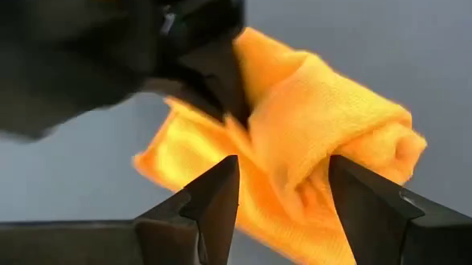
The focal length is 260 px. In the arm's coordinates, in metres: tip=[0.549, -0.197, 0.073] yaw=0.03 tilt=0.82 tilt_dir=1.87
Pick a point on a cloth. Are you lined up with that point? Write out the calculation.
Cloth: pixel (320, 117)
Spot straight below the gripper: (286, 172)
Gap right in the image ≈ 0.018 m
Gap up in the image ≈ 0.023 m
Image right, in the arm's axes = (cos(yaw), sin(yaw)) = (cos(0.03), sin(0.03)) = (1.000, 0.030)
Image up, in the arm's axes = (-sin(yaw), cos(yaw)) = (-0.030, 1.000)
Move = gap right · image right + gap up · image up = 0.018 · (1.000, 0.030) + 0.023 · (-0.030, 1.000) = (0.017, 0.024) m
New position = tip + move = (0.549, -0.197) + (0.017, 0.024) = (0.566, -0.173) m
Distance to move = √(0.017² + 0.024²) = 0.029 m
Lined up (within 0.02 m)? 0.029 ≥ 0.02, so no
